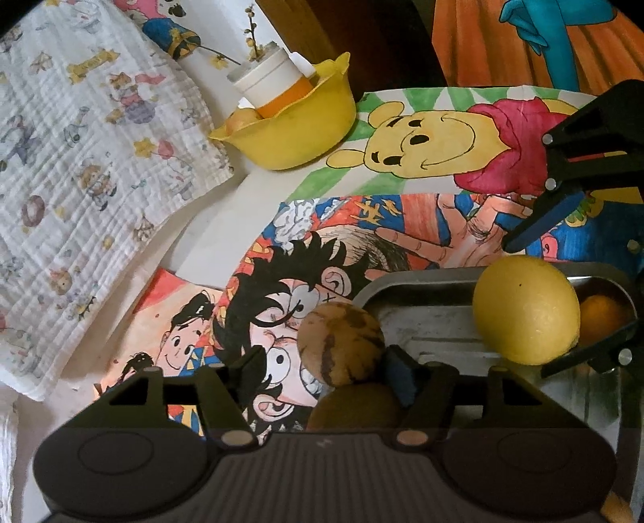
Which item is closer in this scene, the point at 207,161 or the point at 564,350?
the point at 564,350

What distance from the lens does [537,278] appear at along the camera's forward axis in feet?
0.38

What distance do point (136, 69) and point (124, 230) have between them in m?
0.21

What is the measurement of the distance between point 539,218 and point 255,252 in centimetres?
27.0

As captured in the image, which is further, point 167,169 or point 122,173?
point 167,169

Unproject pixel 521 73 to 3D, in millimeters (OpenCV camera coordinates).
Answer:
(400, -420, 400)

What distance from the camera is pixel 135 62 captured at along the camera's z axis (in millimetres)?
246

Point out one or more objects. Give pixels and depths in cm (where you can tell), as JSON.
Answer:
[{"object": "yellow bowl", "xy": [298, 133], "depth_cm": 33.0}, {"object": "white printed cloth", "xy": [81, 161]}]

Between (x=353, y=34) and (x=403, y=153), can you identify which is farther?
(x=353, y=34)

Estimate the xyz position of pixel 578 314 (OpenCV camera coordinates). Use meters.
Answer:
(0.126, 0.017, 0.108)

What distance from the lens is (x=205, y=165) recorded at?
15.05 inches

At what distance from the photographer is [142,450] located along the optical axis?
4.6cm

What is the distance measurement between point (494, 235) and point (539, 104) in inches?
9.39

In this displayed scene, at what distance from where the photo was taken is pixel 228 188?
44.2cm

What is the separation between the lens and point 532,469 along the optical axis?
0.04m

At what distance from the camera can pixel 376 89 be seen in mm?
458

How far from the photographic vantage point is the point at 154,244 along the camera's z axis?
0.36 m

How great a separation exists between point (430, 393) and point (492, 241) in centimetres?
14.8
